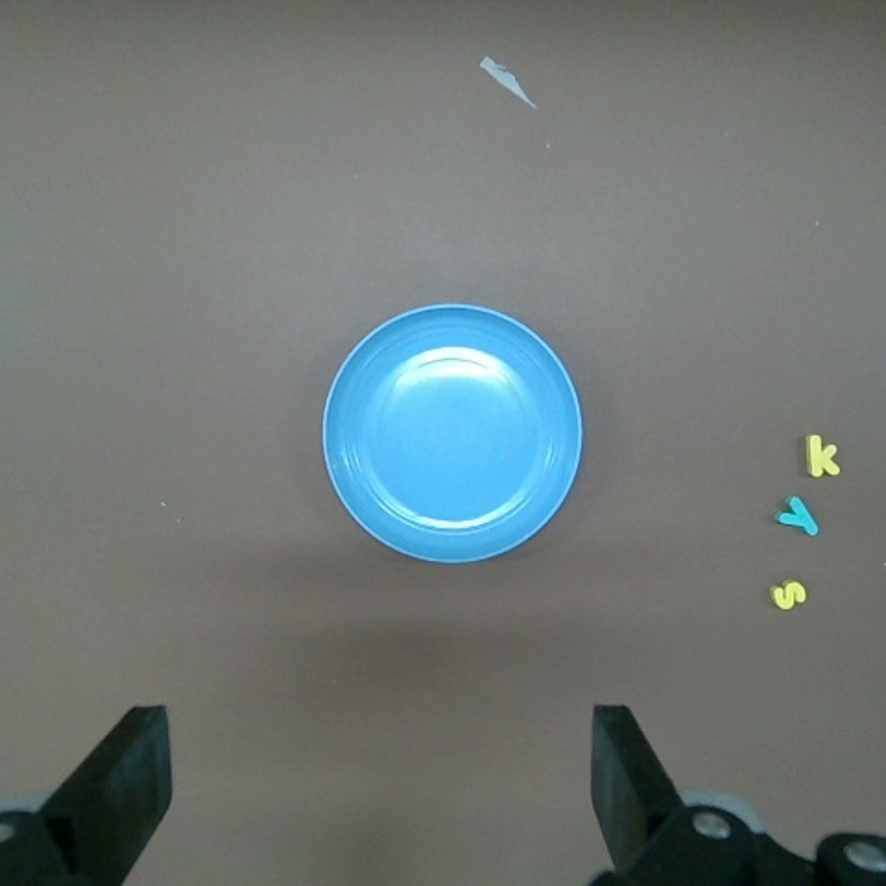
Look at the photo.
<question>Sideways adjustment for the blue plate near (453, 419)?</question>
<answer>My estimate is 29 mm to the right.</answer>
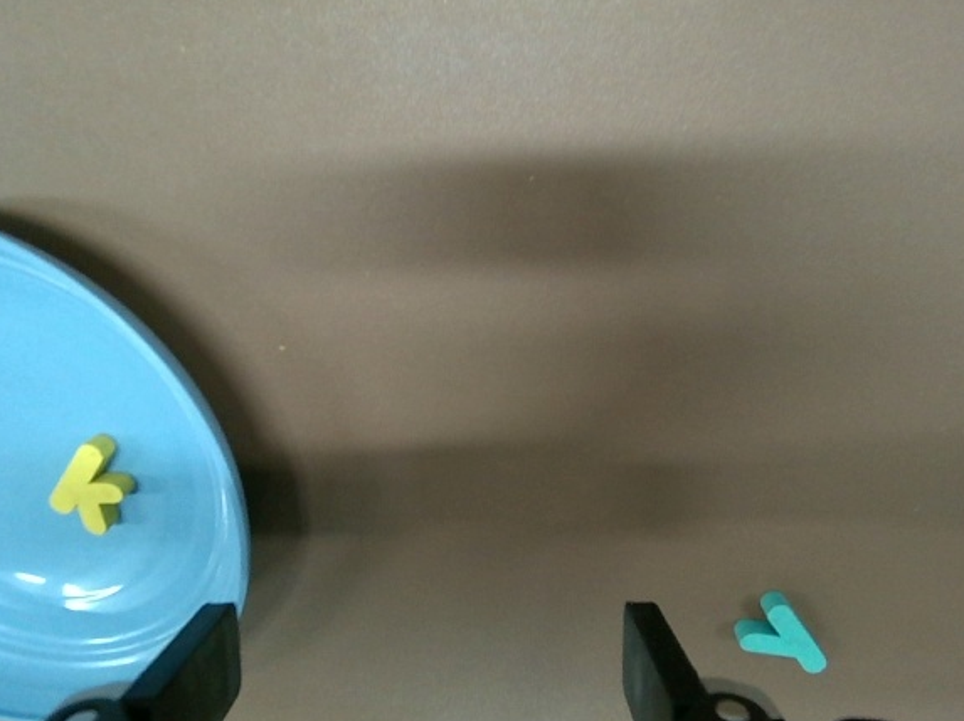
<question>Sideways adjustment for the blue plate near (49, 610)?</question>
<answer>My estimate is 156 mm to the left.</answer>
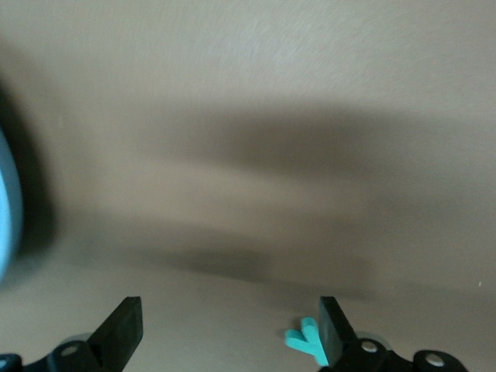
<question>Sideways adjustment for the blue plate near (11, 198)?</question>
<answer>My estimate is 116 mm to the left.</answer>
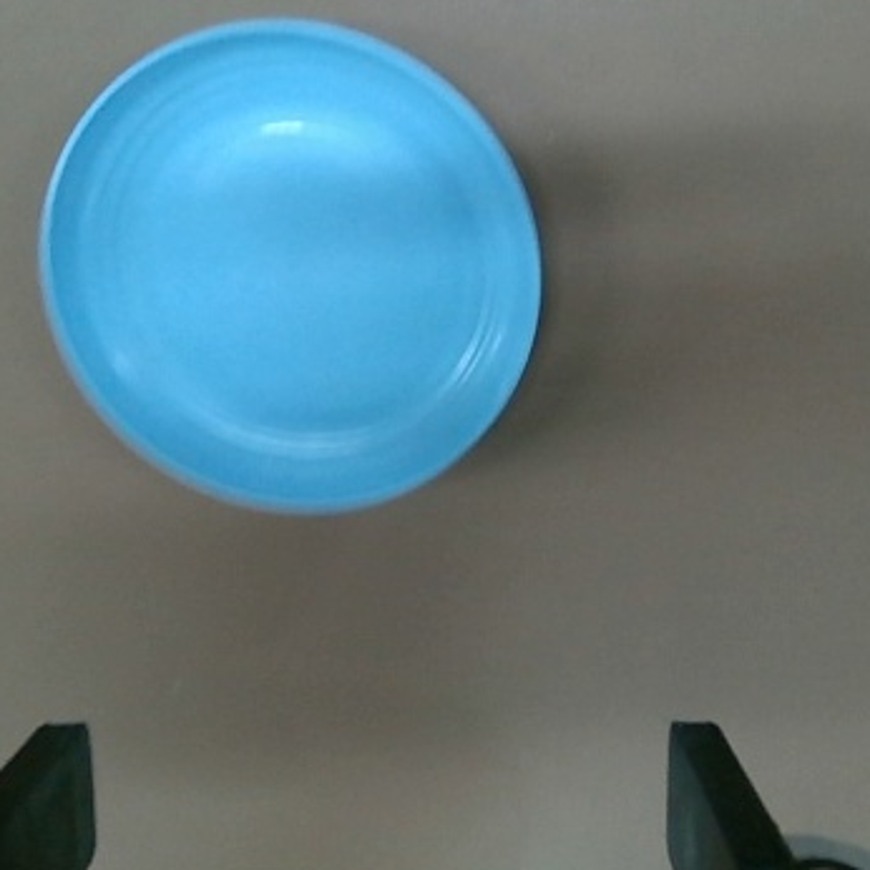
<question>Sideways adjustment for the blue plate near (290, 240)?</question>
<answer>My estimate is 53 mm to the left.</answer>
